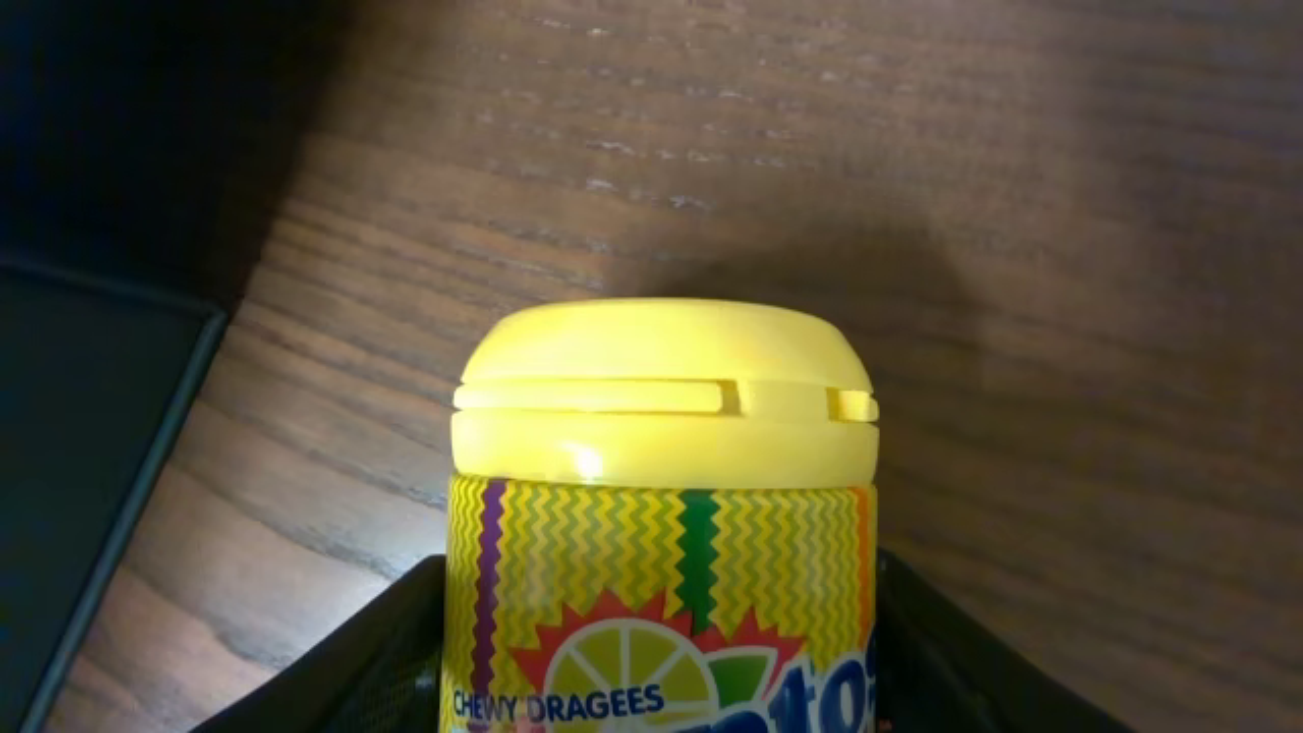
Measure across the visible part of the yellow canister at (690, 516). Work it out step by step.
Real size: about 4.8 cm
Endpoints: (450, 516), (876, 516)
Apparent size = 876 - 450 = 426 px
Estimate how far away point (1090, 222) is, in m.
0.112
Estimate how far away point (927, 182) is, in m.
0.118
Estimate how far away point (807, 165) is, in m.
0.122
